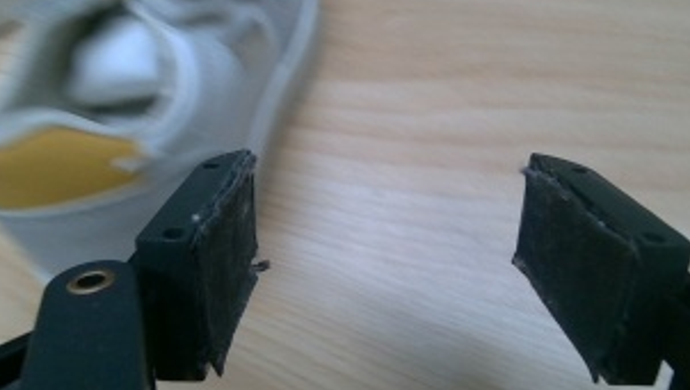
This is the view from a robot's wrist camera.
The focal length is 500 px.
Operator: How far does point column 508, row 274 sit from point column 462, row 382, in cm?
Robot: ~3.3 centimetres
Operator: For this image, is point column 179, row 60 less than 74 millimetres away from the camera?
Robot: no
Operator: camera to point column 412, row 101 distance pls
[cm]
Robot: ~17.8 centimetres
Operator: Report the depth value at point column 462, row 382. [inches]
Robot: ~5.0 inches
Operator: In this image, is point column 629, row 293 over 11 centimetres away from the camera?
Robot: no
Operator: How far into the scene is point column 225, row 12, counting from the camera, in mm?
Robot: ~139 millimetres
